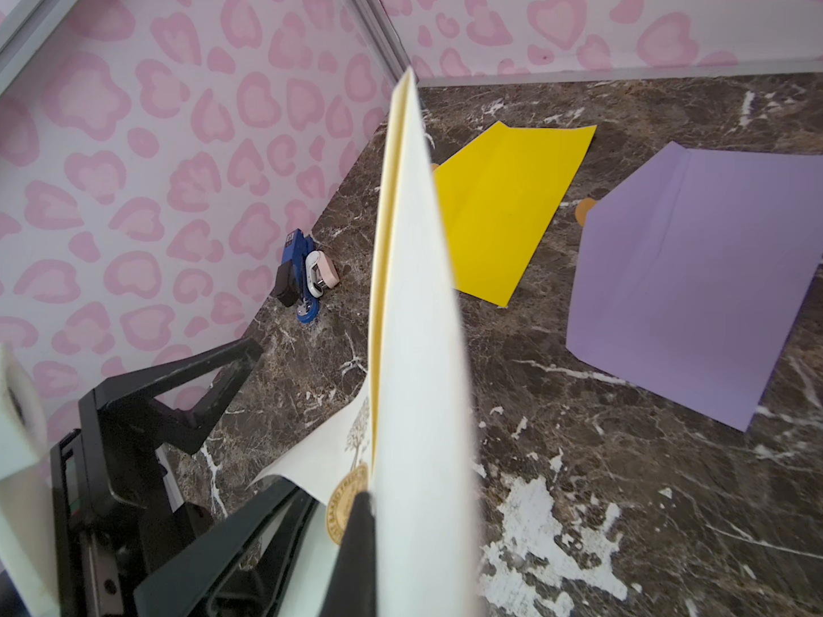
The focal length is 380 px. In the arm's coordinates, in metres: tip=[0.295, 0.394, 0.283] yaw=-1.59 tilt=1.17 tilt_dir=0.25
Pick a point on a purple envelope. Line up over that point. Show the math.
Purple envelope: pixel (704, 240)
Spot straight below the gripper: (569, 569)
Gap right in the picture ~ 0.168 m
Gap up in the picture ~ 0.214 m
Picture right, in the arm's axes = (cos(yaw), sin(yaw)) = (cos(-1.59), sin(-1.59)) = (-0.019, -1.000)
Picture up, in the arm's axes = (-sin(yaw), cos(yaw)) = (1.000, -0.019)
Move = gap right * picture right + gap up * picture up = 0.168 * (-0.019, -1.000) + 0.214 * (1.000, -0.019) = (0.211, -0.172) m
Goal = tip + move = (0.295, 0.394) + (0.211, -0.172) = (0.506, 0.222) m
Length of the move = sqrt(0.211**2 + (-0.172)**2) = 0.272 m
Lined up already (within 0.02 m)? 0.272 >= 0.02, so no
